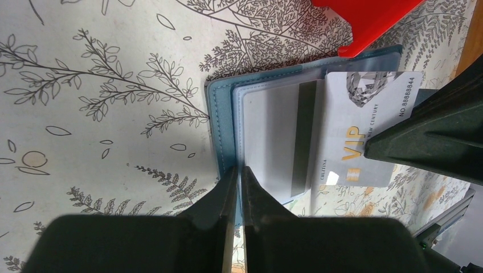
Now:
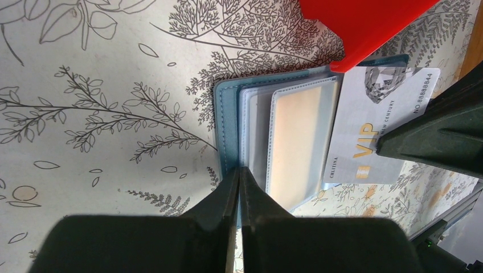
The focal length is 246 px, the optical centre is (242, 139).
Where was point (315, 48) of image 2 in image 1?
[323, 36]
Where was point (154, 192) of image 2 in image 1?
[162, 170]
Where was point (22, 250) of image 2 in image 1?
[27, 221]
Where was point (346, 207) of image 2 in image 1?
[346, 202]
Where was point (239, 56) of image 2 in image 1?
[251, 36]
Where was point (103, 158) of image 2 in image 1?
[115, 130]
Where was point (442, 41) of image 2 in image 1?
[439, 41]
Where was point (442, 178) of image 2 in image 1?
[436, 180]
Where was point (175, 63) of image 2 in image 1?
[191, 37]
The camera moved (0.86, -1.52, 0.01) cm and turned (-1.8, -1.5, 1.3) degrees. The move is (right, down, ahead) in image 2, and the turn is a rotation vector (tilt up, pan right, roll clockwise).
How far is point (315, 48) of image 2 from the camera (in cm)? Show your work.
In image 1: (323, 36)
Lens distortion: small
With the camera's turn undone = (323, 36) rotated by (1.8, 1.5, -1.3) degrees = (329, 24)
Parallax in y = 24 − 48 = -24 px
Pixels from centre = 24 − 139 = -115 px
Depth = (focal length × move down − pixels from centre × move ahead) ÷ parallax = (246 × (-1.52) − (-115) × 0.01) ÷ (-24) = (-373.92 − (-1.15)) ÷ (-24) = -372.77 ÷ (-24) = 15.5 cm
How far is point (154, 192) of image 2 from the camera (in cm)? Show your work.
In image 1: (162, 170)
Lens distortion: small
With the camera's turn undone = (162, 170) rotated by (1.8, 1.5, -1.3) degrees = (170, 164)
Parallax in y = 164 − 192 = -28 px
Pixels from centre = 164 − 139 = 25 px
Depth = (focal length × move down − pixels from centre × move ahead) ÷ parallax = (246 × (-1.52) − 25 × 0.01) ÷ (-28) = (-373.92 − 0.25) ÷ (-28) = -374.17 ÷ (-28) = 13.4 cm
